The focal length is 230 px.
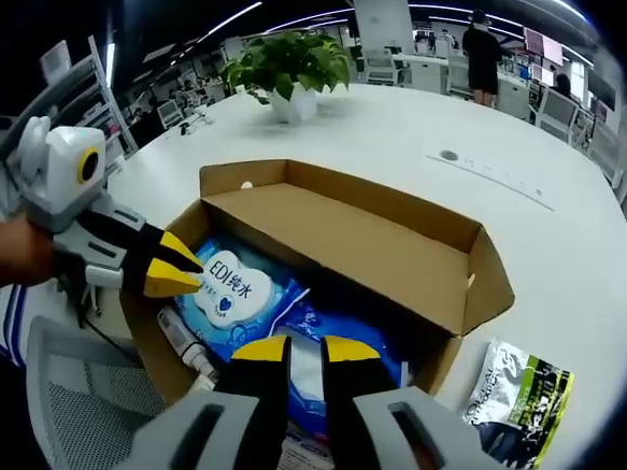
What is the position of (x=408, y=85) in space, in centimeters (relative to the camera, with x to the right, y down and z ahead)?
(132.2, -205.0, 242.5)

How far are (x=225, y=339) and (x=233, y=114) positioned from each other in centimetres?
104.4

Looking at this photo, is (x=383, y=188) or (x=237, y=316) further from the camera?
(x=383, y=188)

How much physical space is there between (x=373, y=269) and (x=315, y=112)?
647 mm

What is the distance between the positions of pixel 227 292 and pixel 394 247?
6.60 inches

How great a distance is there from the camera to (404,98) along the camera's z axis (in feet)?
2.218

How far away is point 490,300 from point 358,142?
0.433 metres

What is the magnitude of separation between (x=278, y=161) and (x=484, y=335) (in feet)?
1.160

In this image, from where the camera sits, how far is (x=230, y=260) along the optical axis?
0.790ft

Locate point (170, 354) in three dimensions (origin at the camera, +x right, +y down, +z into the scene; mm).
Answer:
(-145, 123, 175)

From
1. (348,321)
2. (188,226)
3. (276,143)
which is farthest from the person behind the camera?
(276,143)

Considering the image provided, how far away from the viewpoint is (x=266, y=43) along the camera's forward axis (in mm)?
411

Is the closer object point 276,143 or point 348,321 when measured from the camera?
point 348,321

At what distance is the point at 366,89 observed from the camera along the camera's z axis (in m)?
0.823

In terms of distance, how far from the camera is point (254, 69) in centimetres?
47.3

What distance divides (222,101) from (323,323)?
5.879ft

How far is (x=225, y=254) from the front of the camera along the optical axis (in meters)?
0.252

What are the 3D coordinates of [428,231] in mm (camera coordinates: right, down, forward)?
(135, -4, 242)

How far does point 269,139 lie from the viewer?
0.572 m

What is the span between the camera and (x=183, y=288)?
157 millimetres

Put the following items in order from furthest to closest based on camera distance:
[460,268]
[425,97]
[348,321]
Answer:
[425,97]
[460,268]
[348,321]

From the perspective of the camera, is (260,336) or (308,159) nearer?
(260,336)

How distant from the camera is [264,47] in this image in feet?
1.362
